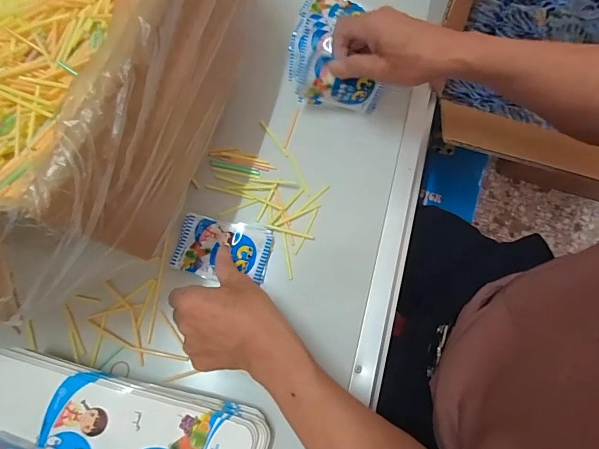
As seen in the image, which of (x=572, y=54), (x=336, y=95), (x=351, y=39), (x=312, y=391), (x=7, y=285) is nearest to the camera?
(x=7, y=285)

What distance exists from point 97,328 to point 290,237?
23.6 cm

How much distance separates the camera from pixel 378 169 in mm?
491

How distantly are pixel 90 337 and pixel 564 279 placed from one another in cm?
45.0

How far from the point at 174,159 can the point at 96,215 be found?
90mm

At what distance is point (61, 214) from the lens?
0.797ft

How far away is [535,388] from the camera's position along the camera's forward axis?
246 mm

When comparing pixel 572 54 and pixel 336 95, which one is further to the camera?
pixel 336 95

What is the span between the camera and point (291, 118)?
509mm

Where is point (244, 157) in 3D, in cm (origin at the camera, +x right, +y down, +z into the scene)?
(-6.9, -8.5, 47.9)

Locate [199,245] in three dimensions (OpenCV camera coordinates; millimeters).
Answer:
(-117, 25, 446)

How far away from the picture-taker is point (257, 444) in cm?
35.9

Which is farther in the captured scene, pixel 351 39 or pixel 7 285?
pixel 351 39

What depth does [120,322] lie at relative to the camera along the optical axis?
16.58 inches

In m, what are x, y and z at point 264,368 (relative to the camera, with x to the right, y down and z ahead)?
(-0.030, 0.126, 0.333)

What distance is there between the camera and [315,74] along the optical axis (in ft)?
1.462

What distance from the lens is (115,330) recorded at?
41.9 cm

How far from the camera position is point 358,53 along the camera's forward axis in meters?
0.429

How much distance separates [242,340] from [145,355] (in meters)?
0.137

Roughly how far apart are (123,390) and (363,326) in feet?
0.826

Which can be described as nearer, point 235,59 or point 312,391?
point 312,391

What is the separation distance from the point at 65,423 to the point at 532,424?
371mm

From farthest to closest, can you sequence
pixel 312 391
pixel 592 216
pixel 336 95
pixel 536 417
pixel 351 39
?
pixel 592 216 → pixel 336 95 → pixel 351 39 → pixel 312 391 → pixel 536 417
